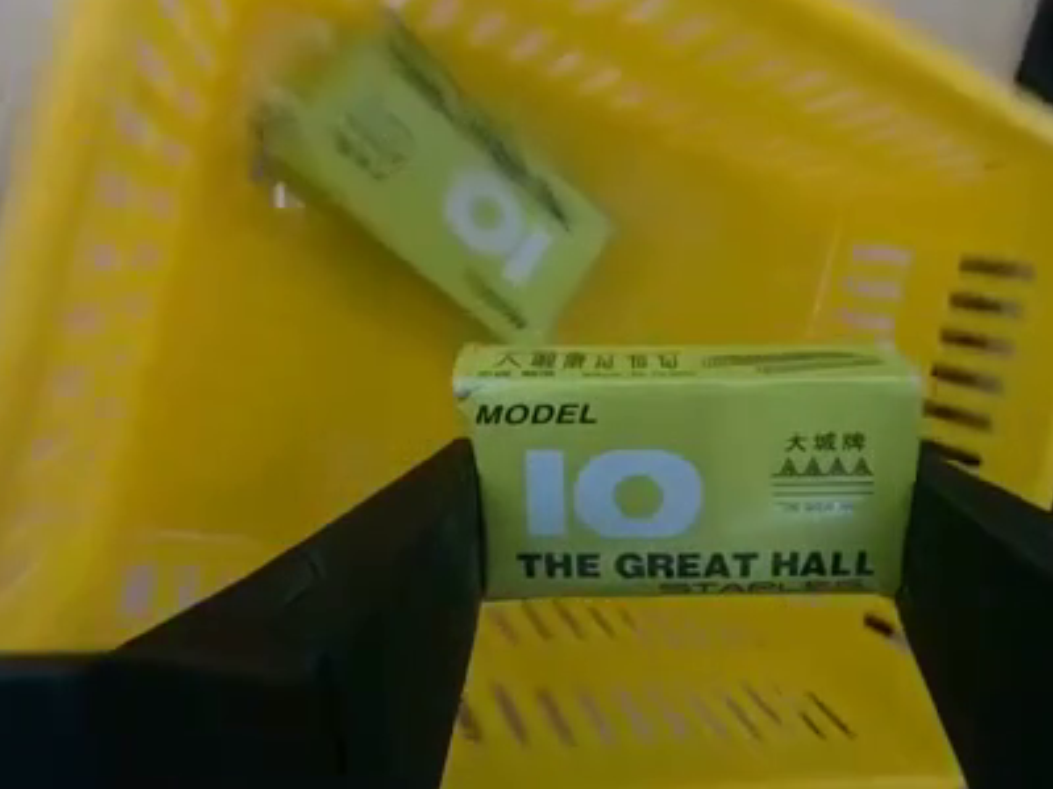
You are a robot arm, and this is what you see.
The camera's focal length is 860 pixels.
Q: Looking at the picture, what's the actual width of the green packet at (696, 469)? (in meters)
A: roughly 0.028 metres
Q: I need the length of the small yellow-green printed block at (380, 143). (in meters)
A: roughly 0.052 metres
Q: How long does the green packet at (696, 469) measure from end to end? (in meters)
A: roughly 0.048 metres
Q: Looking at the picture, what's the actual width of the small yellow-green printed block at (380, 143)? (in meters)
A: roughly 0.024 metres
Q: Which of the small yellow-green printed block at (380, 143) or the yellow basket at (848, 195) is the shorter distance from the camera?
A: the small yellow-green printed block
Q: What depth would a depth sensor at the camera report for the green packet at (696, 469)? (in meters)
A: roughly 0.094 metres
